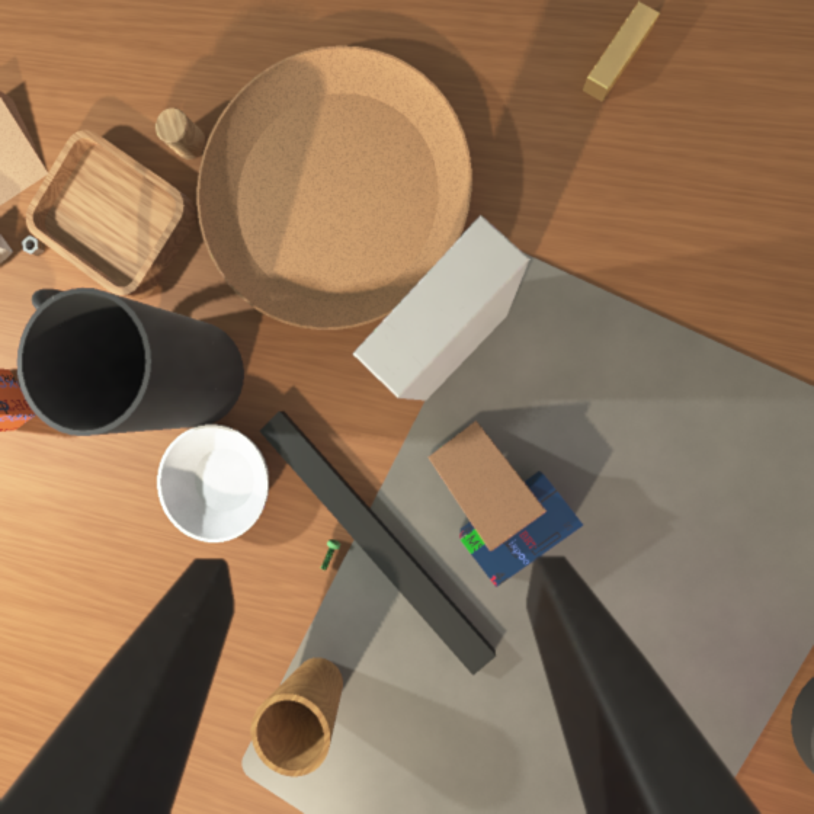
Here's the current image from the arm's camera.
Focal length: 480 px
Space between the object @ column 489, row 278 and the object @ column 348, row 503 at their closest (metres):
0.082
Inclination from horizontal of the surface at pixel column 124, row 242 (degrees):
0
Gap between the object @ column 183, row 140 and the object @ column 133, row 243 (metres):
0.023
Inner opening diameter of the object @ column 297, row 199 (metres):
0.197
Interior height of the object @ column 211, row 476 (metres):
0.018
